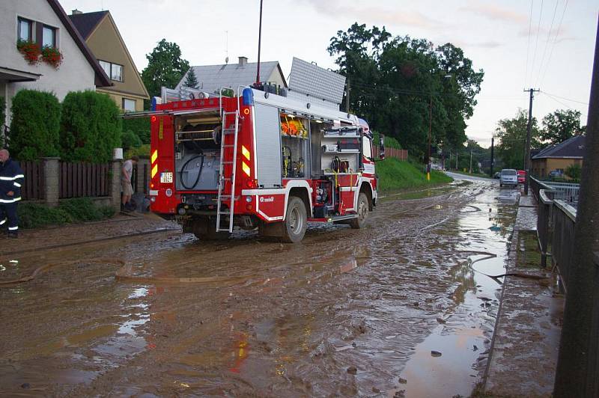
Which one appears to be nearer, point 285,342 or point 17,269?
point 285,342

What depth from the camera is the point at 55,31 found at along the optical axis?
79.6ft

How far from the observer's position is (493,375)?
461cm

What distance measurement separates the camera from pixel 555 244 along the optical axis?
30.1ft

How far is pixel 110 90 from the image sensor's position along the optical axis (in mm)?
37562

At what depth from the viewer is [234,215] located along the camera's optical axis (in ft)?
36.8

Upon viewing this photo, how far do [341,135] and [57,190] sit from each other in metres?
7.90

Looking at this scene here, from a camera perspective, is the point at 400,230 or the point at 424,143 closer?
the point at 400,230

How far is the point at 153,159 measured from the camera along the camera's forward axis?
12.0 meters

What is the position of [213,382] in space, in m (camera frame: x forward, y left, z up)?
(4.53, 0.71, -1.50)

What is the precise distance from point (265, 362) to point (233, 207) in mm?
6174

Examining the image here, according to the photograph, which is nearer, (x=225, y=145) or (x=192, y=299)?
(x=192, y=299)

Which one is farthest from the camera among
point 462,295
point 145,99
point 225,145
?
point 145,99

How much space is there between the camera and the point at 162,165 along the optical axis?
11945mm

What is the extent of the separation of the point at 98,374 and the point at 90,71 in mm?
24102

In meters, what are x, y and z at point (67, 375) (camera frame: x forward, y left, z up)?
(4.59, 1.91, -1.46)

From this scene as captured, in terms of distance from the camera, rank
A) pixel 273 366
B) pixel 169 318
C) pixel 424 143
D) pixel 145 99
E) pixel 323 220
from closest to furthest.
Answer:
1. pixel 273 366
2. pixel 169 318
3. pixel 323 220
4. pixel 145 99
5. pixel 424 143

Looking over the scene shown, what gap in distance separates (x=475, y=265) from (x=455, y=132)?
64287 millimetres

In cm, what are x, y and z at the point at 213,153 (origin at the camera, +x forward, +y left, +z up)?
(1159, 180, 95)

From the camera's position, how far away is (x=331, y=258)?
34.6 ft

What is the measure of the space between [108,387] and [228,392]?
94cm

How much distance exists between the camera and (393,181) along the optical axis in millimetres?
48031

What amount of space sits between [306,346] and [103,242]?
8.26 m
